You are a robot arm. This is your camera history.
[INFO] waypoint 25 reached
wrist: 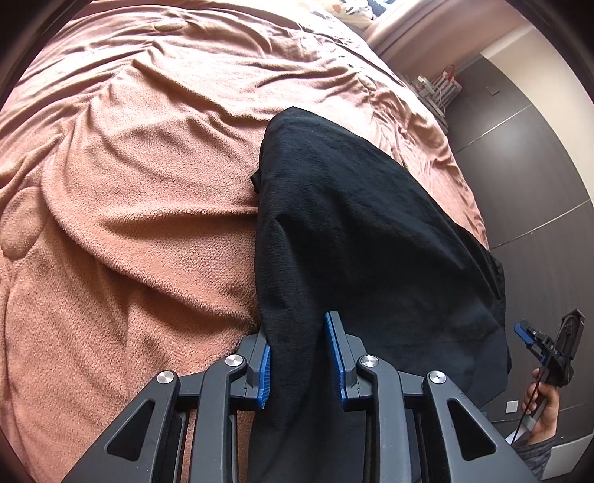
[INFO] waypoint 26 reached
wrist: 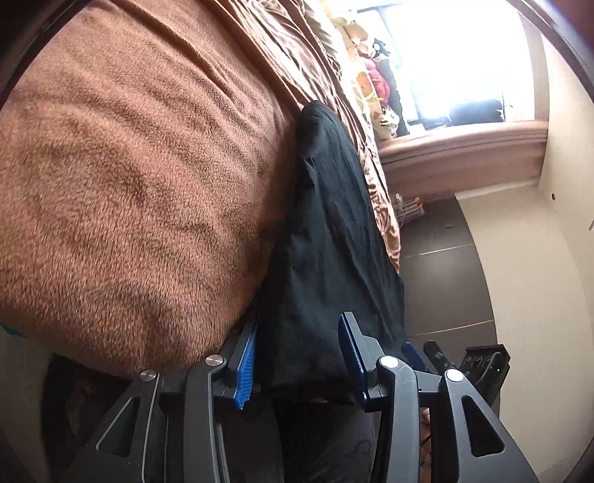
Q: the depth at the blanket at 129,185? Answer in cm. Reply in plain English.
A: Around 6.3 centimetres.
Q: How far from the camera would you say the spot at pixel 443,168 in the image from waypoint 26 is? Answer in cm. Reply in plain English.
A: Maybe 160.0 centimetres.
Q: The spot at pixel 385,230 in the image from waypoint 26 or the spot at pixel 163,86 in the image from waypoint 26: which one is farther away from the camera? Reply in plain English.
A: My answer is the spot at pixel 385,230 in the image from waypoint 26.
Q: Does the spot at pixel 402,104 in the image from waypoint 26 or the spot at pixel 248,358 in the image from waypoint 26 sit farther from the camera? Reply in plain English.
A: The spot at pixel 402,104 in the image from waypoint 26 is more distant.
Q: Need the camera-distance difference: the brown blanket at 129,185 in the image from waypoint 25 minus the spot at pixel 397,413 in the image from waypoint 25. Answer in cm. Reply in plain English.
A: 5.6 centimetres farther.
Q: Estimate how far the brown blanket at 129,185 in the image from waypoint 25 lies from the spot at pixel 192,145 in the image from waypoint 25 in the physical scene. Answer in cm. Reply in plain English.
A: 5.5 centimetres
